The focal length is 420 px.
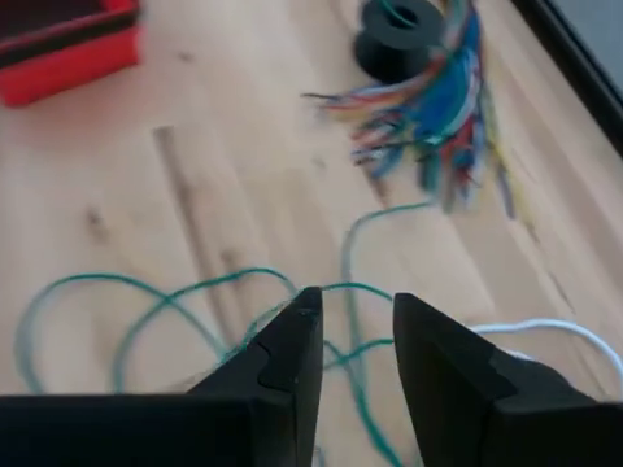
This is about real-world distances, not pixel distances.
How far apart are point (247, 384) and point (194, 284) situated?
20.5 cm

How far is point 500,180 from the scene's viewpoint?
1.050 feet

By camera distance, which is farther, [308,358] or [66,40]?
[66,40]

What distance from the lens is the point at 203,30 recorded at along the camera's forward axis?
0.331 m

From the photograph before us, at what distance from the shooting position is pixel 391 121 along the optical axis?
317mm

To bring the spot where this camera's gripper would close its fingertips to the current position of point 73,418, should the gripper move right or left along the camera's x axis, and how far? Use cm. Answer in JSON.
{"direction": "left", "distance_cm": 3.3}

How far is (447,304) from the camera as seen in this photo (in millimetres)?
276

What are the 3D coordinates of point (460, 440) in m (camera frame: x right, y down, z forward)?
(0.024, 0.033, 0.066)

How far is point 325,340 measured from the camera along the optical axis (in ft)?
0.834

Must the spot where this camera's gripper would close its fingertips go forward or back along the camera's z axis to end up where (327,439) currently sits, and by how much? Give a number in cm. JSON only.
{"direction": "forward", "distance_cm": 12.5}

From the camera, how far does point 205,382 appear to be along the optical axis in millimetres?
62

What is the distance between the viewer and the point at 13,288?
0.239 metres

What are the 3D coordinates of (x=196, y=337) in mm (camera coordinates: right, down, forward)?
(-66, 60, 244)

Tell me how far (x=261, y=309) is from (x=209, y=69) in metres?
0.186

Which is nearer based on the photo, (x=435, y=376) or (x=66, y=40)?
(x=435, y=376)

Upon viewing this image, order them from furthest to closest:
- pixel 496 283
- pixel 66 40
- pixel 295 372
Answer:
pixel 496 283 → pixel 66 40 → pixel 295 372

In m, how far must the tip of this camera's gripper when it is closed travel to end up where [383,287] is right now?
0.169

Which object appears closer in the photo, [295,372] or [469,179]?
[295,372]

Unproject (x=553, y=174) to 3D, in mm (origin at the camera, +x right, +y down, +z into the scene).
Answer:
(195, -48, 332)

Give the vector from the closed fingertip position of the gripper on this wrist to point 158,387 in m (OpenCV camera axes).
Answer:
(-0.097, 0.065, 0.122)

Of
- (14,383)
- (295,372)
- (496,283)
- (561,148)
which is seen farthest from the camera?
(561,148)

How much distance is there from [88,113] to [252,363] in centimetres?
28.2

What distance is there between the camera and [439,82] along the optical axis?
0.328m

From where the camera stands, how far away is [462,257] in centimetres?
29.1

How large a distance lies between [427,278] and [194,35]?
254mm

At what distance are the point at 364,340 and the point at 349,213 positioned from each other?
86 mm

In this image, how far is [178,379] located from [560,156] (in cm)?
33.2
